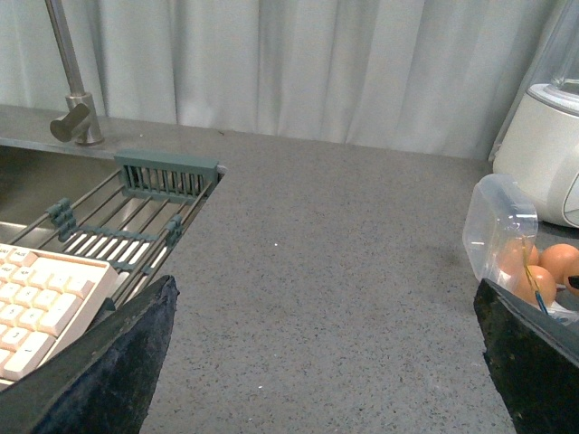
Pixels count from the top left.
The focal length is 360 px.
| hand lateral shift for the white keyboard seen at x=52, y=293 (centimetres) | 21.8 left |
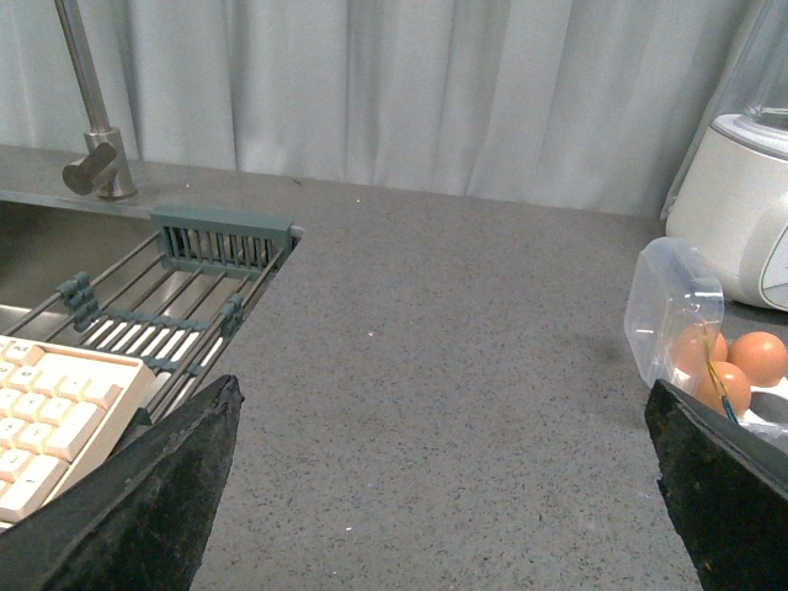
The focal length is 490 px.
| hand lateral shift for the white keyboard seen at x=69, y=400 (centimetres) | 22.1 left |
